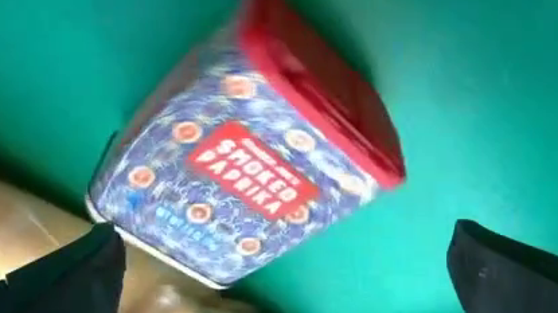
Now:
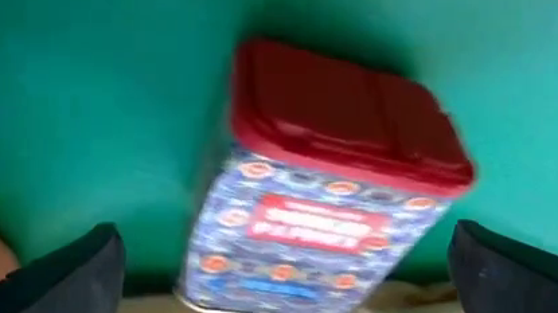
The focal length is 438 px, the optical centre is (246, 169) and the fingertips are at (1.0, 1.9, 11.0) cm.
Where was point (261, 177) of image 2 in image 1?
[238, 98]
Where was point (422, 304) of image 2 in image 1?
[217, 308]
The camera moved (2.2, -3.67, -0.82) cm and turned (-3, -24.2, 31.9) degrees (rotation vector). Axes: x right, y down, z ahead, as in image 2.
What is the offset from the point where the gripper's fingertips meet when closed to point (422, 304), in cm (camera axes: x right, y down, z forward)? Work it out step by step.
Same point in image 1: (217, 308)
Lens distortion: small
With the camera's turn undone = (217, 308) rotated by (3, 24.2, -31.9) degrees = (479, 237)
Parallax in y = 237 - 304 = -67 px
Pixels from centre = 237 - 169 = 68 px
Depth = (focal length · move down - pixels from centre · move ahead) / parallax = (438 · (-3.67) - 68 · (-0.82)) / (-67) = (-1607.46 - (-55.76)) / (-67) = -1551.7 / (-67) = 23.2 cm
Right of the camera = (x - centre x) · depth / focal length = (422 - 246) · 23.2 / 438 = 9.3 cm
Down from the camera = (y - centre y) · depth / focal length = (304 - 169) · 23.2 / 438 = 7.2 cm
Offset = (right, down, depth) - fingertips = (9.3, 7.2, 23.2) - (1.0, 1.9, 11.0) = (8.3, 5.3, 12.2) cm
Between the fingers? no
